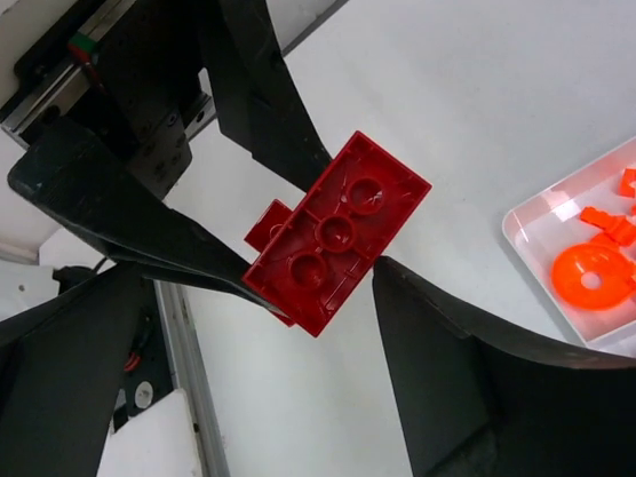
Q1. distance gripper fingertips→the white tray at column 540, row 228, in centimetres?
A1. 29.6 cm

